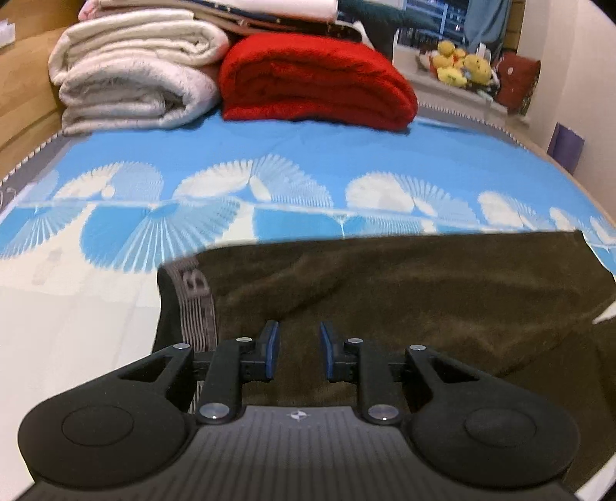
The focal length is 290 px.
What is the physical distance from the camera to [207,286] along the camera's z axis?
0.27 meters

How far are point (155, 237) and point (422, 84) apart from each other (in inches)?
52.67

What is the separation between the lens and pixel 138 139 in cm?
63.2

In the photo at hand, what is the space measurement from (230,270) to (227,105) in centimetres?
62.0

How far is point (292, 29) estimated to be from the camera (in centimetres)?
63.6

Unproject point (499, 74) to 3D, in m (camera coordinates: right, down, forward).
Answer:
(1.137, -1.054, 1.096)

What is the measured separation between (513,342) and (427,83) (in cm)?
130.8

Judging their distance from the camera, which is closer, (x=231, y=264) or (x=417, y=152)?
(x=231, y=264)

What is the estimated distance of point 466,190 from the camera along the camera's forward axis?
0.58 meters

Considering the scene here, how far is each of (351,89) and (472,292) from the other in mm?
626

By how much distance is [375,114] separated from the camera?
0.75 m

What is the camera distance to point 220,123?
718 millimetres

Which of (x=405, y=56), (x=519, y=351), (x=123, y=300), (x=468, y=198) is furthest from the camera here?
(x=405, y=56)

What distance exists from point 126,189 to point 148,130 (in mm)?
333

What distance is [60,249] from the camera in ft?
1.10

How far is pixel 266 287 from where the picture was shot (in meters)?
0.28

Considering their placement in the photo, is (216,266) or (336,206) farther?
(336,206)

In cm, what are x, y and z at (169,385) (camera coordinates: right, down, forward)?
(-3.7, 3.6, 6.9)

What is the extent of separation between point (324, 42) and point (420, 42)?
1.56 meters

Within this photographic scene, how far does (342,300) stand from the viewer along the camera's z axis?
0.983 feet

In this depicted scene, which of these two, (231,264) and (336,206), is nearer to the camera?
(231,264)

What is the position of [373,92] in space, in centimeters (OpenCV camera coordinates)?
(19.9, -45.9, 68.6)

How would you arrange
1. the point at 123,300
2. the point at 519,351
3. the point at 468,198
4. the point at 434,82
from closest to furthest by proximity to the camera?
the point at 519,351, the point at 123,300, the point at 468,198, the point at 434,82
